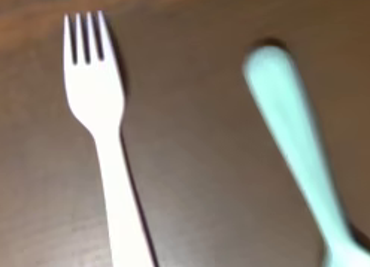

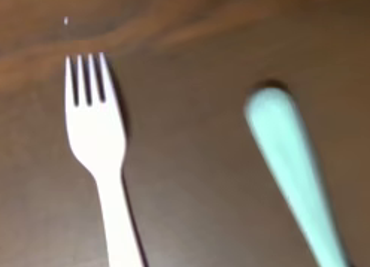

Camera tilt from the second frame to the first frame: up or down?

Down.

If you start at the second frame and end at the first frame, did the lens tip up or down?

Down.

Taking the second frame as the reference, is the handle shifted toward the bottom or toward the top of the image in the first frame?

Toward the top.

